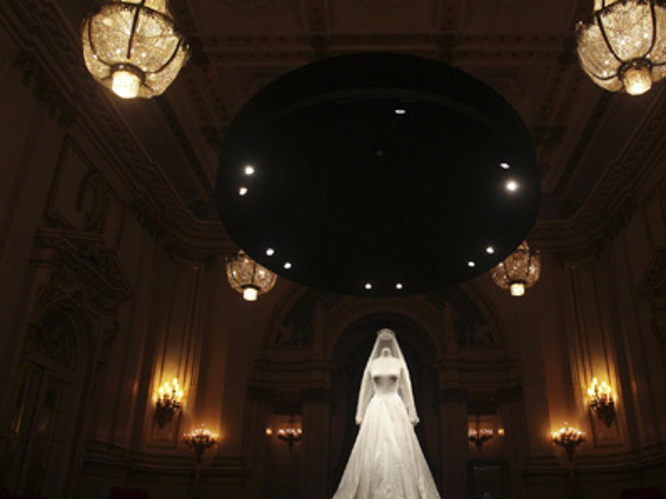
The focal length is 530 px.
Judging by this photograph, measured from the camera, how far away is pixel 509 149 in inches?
71.8

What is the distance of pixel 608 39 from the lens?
10.4 ft

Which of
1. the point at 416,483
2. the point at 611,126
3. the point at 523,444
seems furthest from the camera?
the point at 523,444

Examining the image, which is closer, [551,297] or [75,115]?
[75,115]

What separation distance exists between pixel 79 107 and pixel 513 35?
22.1 ft

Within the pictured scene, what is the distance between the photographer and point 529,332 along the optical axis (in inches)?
439

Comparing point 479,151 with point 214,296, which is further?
point 214,296

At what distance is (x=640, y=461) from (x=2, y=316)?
32.3 feet

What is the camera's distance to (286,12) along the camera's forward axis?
8.15 meters

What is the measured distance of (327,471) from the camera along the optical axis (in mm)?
11681

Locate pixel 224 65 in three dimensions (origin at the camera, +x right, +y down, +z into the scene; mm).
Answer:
(-1743, -3003, 8983)

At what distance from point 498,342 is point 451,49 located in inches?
279

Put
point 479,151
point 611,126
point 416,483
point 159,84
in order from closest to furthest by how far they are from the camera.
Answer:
point 479,151, point 159,84, point 416,483, point 611,126

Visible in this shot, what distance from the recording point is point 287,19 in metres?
8.26

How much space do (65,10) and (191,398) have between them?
706cm

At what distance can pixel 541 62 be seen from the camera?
8.41 metres

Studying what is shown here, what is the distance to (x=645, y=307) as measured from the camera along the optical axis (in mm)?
8944

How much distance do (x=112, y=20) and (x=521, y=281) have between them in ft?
15.5

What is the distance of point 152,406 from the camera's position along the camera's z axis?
10347 millimetres

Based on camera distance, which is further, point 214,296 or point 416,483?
point 214,296

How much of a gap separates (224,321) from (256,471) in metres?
3.21

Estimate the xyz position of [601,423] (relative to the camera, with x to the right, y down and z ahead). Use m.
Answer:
(5.17, 3.34, 9.71)

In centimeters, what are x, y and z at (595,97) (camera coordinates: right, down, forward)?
(449, -260, 874)
